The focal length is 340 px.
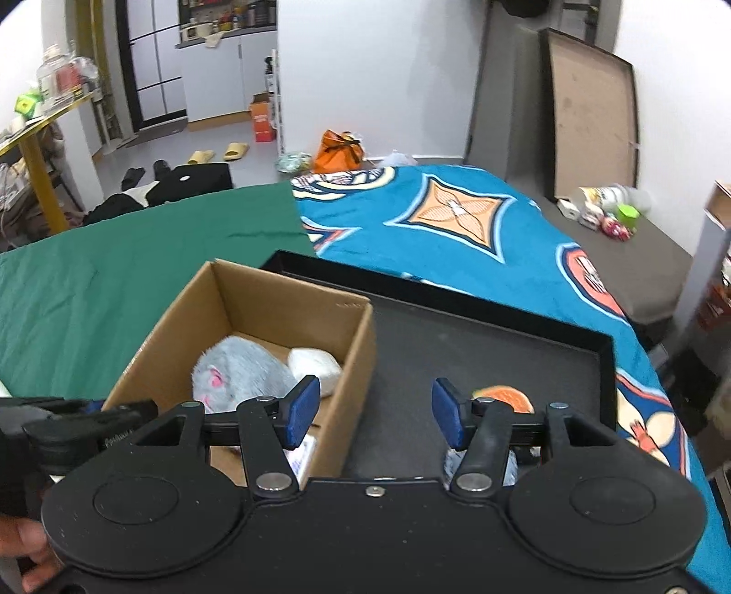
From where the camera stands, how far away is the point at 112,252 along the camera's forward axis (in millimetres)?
448

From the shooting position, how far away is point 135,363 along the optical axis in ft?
0.64

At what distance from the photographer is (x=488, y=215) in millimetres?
506

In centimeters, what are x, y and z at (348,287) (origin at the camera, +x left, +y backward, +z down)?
(3.1, -38.8, -1.6)

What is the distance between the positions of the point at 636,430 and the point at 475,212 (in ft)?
1.28

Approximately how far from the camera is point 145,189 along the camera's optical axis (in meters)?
1.37

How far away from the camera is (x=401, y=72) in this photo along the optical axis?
1.22 m

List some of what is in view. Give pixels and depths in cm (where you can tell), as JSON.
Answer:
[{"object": "grey plush toy", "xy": [238, 370], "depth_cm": 22.4}, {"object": "burger plush", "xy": [505, 398]}, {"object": "blue patterned cloth", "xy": [457, 223], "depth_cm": 49.4}, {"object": "black tray", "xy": [480, 337], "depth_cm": 33.9}, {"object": "cardboard box", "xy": [279, 296], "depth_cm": 27.2}]

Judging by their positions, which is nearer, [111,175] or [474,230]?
[474,230]

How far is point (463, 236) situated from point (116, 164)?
2.64 m

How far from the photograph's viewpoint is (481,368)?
1.033ft

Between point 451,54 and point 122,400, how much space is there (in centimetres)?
161.3

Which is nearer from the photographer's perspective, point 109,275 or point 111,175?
point 109,275

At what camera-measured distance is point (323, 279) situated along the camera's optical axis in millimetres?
396

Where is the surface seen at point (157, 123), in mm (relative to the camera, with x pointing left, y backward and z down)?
(1978, -2314, -1611)

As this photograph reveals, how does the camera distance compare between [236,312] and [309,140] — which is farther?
[309,140]

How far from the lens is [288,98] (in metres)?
1.21

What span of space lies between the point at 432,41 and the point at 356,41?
33.0cm
